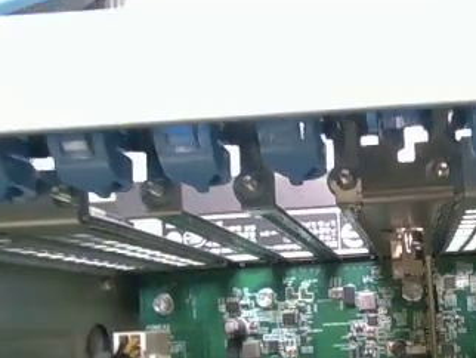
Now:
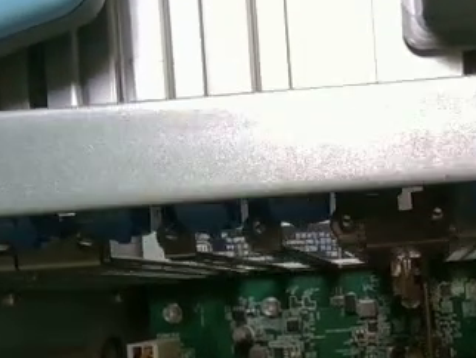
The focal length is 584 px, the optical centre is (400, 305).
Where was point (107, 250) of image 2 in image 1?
[85, 206]
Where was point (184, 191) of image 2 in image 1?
[161, 109]
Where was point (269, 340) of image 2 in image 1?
[264, 333]
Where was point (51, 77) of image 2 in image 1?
hidden
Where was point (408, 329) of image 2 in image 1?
[410, 323]
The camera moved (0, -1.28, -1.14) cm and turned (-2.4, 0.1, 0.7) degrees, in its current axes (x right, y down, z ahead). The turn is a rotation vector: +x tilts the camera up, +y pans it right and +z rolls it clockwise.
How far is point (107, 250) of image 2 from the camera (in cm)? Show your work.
In image 1: (85, 206)
Lens distortion: small
Corrected for the turn = (85, 206) rotated by (2.4, -0.1, -0.7) degrees = (80, 184)
Shift in y = 184 - 250 = -66 px
Pixels from centre = 184 - 305 = -121 px
Depth = (focal length * move down - pixels from centre * move ahead) / shift = (584 * (-1.28) - (-121) * (-1.14)) / (-66) = (-747.52 - 137.94) / (-66) = -885.46 / (-66) = 13.4 cm
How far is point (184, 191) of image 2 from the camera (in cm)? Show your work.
In image 1: (161, 109)
Lens distortion: small
Corrected for the turn = (161, 109) rotated by (2.4, -0.1, -0.7) degrees = (154, 84)
Shift in y = 84 - 191 = -107 px
Pixels from centre = 84 - 305 = -221 px
Depth = (focal length * move down - pixels from centre * move ahead) / shift = (584 * (-1.28) - (-221) * (-1.14)) / (-107) = (-747.52 - 251.94) / (-107) = -999.46 / (-107) = 9.3 cm
